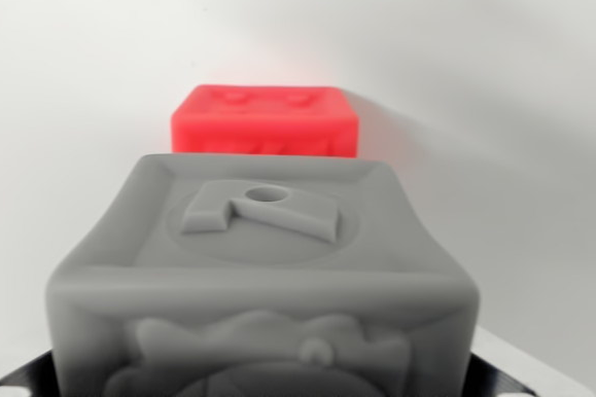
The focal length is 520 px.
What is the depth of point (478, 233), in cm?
21.1
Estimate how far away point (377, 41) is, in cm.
19.0
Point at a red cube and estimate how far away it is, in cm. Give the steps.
Location: (221, 118)
Opposite edges: (172, 117), (357, 122)
Span in pixels = sqrt((357 - 172)**2 + (122 - 117)**2) = 185 px
Physical span ~ 5.2 cm
Depth = focal length * physical span / span in pixels = 520 * 5.2 / 185 = 14.6 cm
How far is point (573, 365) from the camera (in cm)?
22.9
